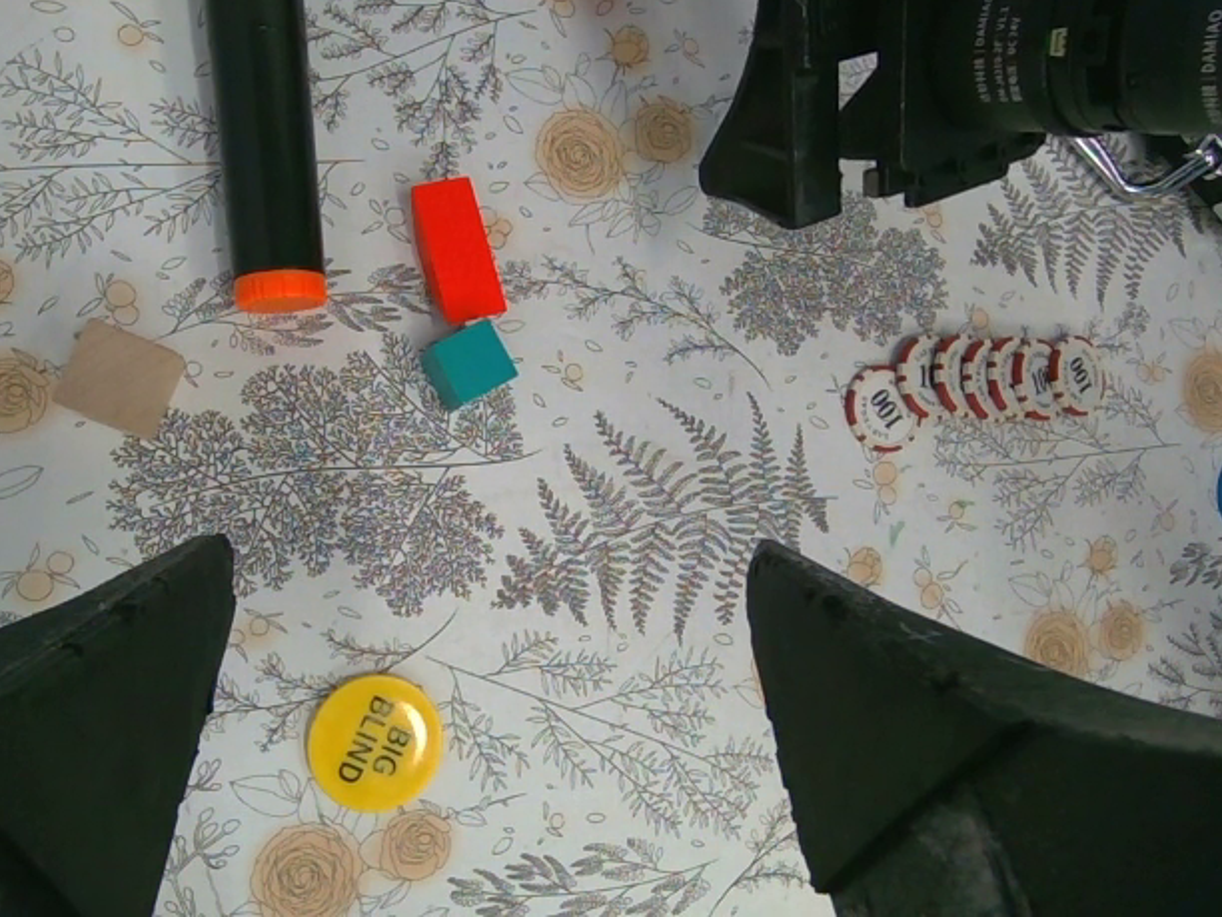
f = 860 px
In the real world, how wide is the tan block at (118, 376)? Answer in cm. 3.6 centimeters, roughly.
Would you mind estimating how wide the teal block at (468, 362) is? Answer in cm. That'd be about 3.1 centimeters.
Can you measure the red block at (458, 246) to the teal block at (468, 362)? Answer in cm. Best guess: 4.6 centimeters.
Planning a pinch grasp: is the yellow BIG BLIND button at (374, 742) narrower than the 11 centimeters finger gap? Yes.
